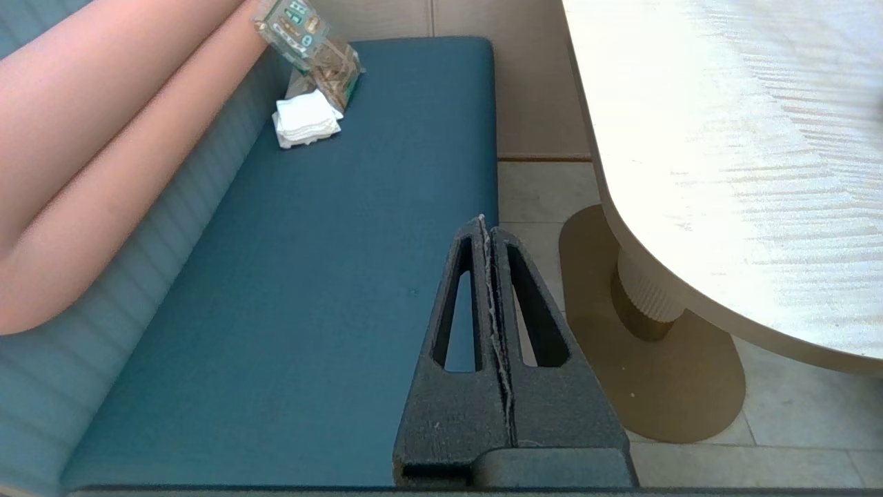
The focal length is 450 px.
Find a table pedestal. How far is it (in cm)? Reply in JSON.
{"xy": [663, 357], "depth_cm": 115.7}
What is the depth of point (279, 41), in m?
1.00
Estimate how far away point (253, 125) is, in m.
1.06
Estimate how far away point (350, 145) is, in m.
1.03
